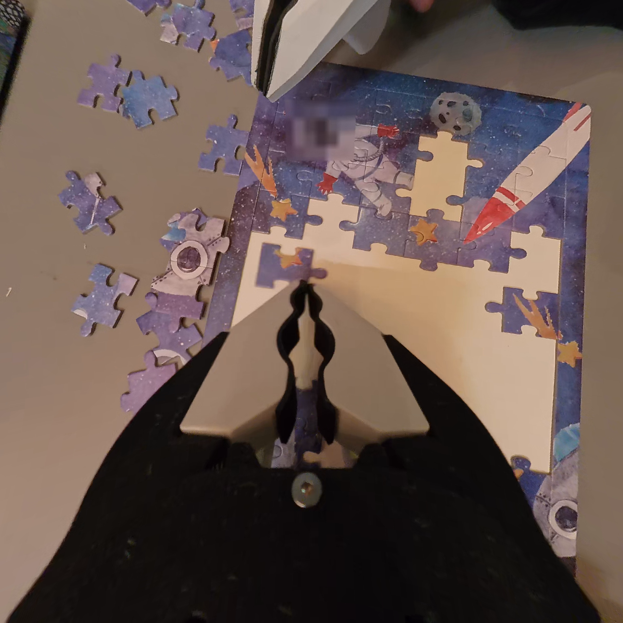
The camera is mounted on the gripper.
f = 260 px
Tell me the distance from the viewpoint to the orange star @ (286, 263). -> approx. 0.158 m
Estimate the real-world distance between the spot at pixel (294, 460) and the spot at pixel (466, 148). -> approx. 0.218 m
whats closer to the camera the spot at pixel (466, 148) or the spot at pixel (294, 460) -> the spot at pixel (294, 460)
From the camera, how far is the spot at pixel (602, 539)? -> approx. 0.138 m
The orange star @ (286, 263) to the tray @ (569, 337), how far? -> approx. 0.172 m
